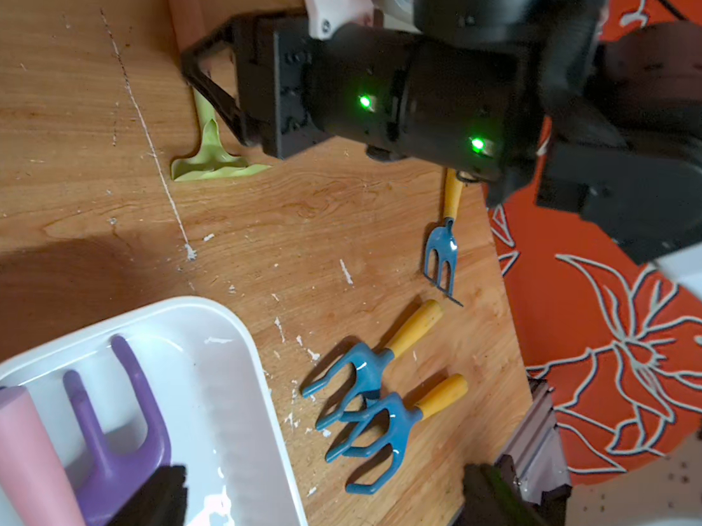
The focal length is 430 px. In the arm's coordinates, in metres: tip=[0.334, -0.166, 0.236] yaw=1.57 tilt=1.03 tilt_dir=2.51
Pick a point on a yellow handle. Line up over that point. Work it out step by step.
Yellow handle: pixel (429, 313)
Where the gripper would land: (53, 422)
Error right in the image ~ 0.368 m
Error up in the image ~ 0.092 m
Image right, in the arm's axes = (cos(yaw), sin(yaw)) = (cos(1.57), sin(1.57)) = (0.001, 1.000)
Image up, in the arm's axes = (-sin(yaw), cos(yaw)) = (-1.000, 0.001)
Move = error right * image right + error up * image up = 0.368 * (0.001, 1.000) + 0.092 * (-1.000, 0.001) = (-0.092, 0.368) m
New position = tip + move = (0.334, -0.166) + (-0.092, 0.368) = (0.242, 0.202) m
Distance to move = sqrt((-0.092)**2 + 0.368**2) = 0.379 m
Already lined up (within 0.02 m)? 0.379 >= 0.02, so no
